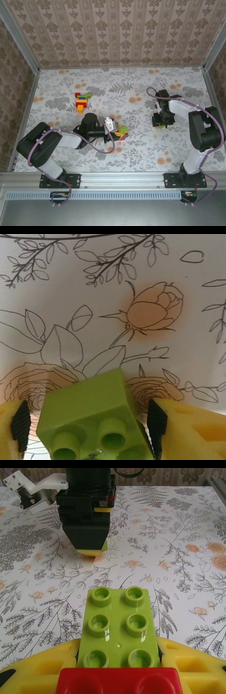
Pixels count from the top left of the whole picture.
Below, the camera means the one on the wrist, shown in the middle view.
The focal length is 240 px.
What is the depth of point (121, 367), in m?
0.09
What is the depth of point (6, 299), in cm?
8.0
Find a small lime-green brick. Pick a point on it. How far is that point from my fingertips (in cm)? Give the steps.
Where the fingertips would meet: at (89, 411), depth ≈ 9.3 cm
Small lime-green brick: at (90, 409), depth ≈ 7.8 cm
Ahead = object depth - fingertip depth = 7.8 - 9.3 = -1.5 cm
Right of the fingertips ≈ 0.0 cm
Down from the fingertips ≈ -0.6 cm
Distance = √(ahead² + right² + down²) = √((-1.5)² + 0.0² + (-0.6)²) = 1.6 cm
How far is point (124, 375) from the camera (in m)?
0.09
